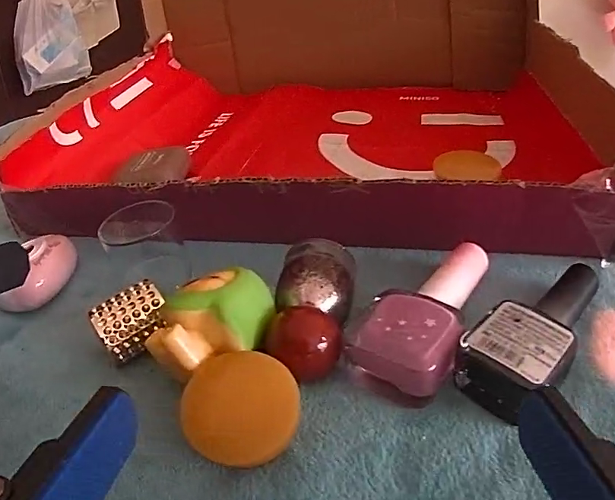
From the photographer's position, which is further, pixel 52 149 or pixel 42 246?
pixel 52 149

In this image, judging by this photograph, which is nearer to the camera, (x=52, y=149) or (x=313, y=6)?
(x=52, y=149)

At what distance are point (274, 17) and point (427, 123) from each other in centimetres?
18.4

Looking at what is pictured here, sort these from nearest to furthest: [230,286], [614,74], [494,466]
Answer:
1. [494,466]
2. [230,286]
3. [614,74]

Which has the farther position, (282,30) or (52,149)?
(282,30)

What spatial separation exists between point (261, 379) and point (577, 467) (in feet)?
0.298

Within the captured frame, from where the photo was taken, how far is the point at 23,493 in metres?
0.062

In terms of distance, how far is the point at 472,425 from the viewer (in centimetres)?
13.3

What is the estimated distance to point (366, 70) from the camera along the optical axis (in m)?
0.412

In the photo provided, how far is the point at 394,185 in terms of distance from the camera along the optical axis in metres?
0.183

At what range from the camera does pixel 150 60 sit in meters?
0.405

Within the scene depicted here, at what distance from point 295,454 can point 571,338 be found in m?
0.097

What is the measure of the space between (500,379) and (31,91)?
43.65 inches

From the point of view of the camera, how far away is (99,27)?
1.097 meters

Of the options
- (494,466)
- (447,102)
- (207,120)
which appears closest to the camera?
(494,466)

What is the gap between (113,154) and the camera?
13.01 inches

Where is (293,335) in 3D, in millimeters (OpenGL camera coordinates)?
(-5, -28, -151)

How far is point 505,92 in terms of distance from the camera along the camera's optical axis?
38.3 centimetres

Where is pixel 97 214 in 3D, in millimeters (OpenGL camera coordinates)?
(-117, 20, -240)

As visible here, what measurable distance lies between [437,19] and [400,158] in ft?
0.575

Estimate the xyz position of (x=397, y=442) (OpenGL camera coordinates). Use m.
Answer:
(0.027, -0.059, -0.134)

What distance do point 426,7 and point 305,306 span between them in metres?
0.327

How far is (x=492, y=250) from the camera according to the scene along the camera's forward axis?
0.203m
